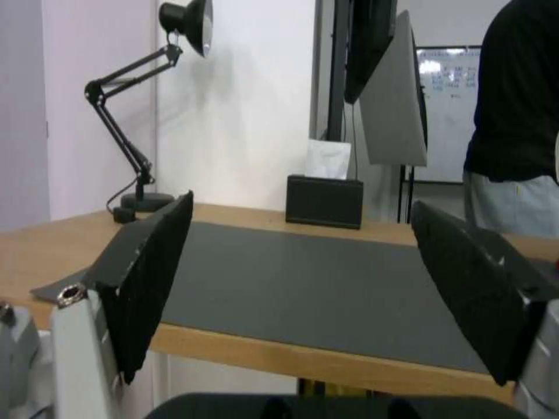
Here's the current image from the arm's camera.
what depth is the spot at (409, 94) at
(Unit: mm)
approximately 1689 mm

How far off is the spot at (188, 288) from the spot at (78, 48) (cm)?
approximately 93.5 cm

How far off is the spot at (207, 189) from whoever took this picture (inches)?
approximately 37.1 in

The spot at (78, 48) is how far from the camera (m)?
approximately 0.939 m

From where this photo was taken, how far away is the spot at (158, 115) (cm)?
approximately 95.0 cm

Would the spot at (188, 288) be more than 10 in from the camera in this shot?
yep

